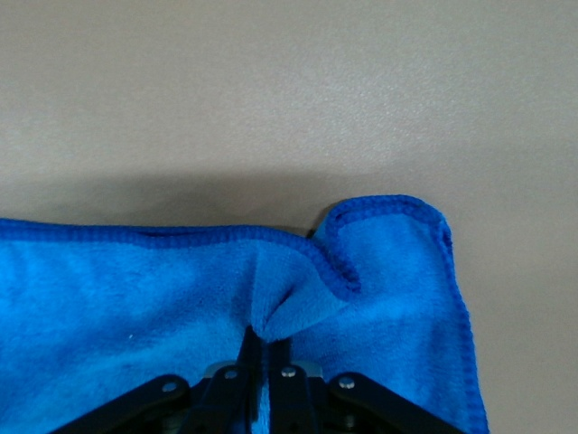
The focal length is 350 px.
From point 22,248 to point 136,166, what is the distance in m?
0.061

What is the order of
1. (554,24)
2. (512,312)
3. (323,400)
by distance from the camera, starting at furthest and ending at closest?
(512,312), (554,24), (323,400)

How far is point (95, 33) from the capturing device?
5.48 inches

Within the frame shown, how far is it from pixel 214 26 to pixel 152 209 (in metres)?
0.080

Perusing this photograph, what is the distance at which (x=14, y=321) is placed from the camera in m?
0.152

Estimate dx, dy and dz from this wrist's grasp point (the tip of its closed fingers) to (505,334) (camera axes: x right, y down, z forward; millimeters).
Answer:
(113, -4, 1)

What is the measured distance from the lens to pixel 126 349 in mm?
151

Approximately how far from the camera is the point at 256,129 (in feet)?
0.482

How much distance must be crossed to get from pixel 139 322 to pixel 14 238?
0.064 meters

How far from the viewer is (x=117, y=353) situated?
15.1 cm

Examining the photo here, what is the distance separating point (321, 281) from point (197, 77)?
0.098 m

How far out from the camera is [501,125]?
0.148 meters

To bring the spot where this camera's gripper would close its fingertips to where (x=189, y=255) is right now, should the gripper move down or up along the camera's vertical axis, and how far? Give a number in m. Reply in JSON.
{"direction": "up", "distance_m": 0.044}

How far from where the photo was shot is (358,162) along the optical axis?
15.0 centimetres

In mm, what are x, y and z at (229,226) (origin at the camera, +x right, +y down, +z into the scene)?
(-26, 3, 150)

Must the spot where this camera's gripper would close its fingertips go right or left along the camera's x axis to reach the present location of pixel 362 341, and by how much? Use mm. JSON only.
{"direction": "right", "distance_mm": 41}

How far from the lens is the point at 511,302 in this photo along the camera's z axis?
16.2cm

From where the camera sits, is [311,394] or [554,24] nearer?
[311,394]

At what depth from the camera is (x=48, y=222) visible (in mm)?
152

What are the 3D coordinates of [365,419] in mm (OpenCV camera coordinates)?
(21, 56, 97)

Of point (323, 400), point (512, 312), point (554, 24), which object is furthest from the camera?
point (512, 312)

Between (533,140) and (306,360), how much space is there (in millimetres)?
136

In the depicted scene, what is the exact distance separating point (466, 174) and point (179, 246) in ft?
0.419

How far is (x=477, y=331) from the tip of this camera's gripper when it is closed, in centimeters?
9.9

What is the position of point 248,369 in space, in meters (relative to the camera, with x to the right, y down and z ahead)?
(-0.015, 0.053, 0.122)

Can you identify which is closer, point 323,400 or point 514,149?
point 323,400
